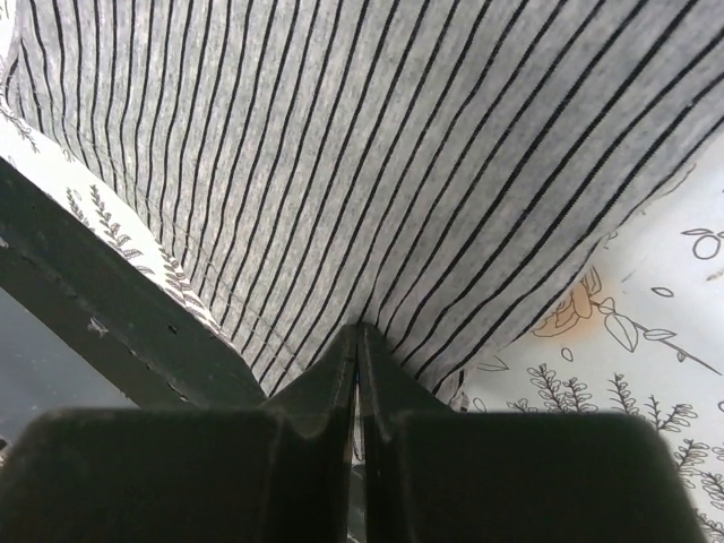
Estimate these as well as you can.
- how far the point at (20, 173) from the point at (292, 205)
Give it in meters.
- Estimated: 0.158 m.
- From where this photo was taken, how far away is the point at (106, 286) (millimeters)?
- About 223 mm.
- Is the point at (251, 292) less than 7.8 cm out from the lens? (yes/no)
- No
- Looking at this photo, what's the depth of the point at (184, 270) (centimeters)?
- It's roughly 18.2 cm from the lens.
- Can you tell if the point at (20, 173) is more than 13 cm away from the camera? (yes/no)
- Yes
